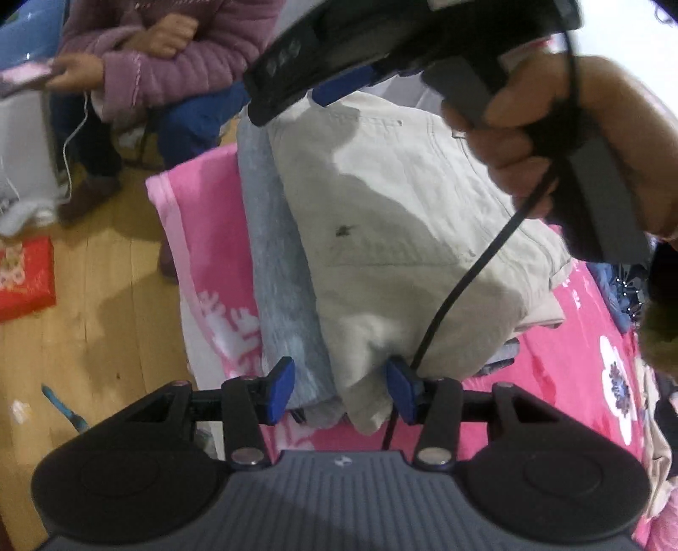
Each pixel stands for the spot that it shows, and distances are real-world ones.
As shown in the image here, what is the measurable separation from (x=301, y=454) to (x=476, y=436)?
0.257 metres

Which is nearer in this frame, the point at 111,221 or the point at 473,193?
the point at 473,193

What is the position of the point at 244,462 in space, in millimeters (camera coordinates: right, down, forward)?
(-21, 37, 58)

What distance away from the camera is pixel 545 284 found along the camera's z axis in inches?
8.86

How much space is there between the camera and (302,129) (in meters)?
0.193

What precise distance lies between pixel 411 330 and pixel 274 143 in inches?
5.84

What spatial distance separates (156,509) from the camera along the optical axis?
0.039 m

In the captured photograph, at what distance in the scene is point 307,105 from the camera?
200 millimetres

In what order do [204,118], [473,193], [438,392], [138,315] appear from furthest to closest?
[138,315]
[204,118]
[473,193]
[438,392]

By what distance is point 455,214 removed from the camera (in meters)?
0.223

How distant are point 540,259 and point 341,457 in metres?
0.243

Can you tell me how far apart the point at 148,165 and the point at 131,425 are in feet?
3.123

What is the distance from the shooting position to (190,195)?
27.0 cm

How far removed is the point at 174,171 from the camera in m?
0.277

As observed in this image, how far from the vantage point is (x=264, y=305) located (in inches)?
7.48

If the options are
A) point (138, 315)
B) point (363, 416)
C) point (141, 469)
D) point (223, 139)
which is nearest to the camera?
point (141, 469)

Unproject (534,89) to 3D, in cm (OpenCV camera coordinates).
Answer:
(6.8, -7.1, 8.0)

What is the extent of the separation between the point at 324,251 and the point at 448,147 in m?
0.185

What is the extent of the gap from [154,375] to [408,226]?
0.610 meters

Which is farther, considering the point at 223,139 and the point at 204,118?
the point at 223,139

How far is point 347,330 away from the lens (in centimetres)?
15.4

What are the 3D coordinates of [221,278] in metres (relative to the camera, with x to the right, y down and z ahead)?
(-0.098, -0.010, 0.245)

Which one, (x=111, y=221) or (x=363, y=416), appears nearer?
(x=363, y=416)
